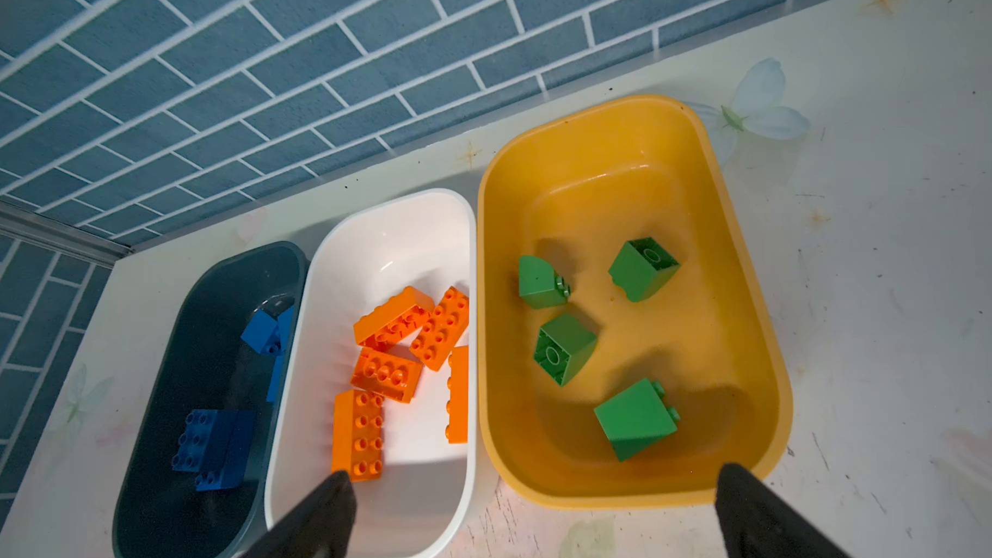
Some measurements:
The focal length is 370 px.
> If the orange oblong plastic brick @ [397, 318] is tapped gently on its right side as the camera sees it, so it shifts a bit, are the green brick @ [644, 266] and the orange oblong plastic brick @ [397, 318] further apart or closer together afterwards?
further apart
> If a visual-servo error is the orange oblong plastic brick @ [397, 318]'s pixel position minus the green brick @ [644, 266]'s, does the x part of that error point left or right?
left
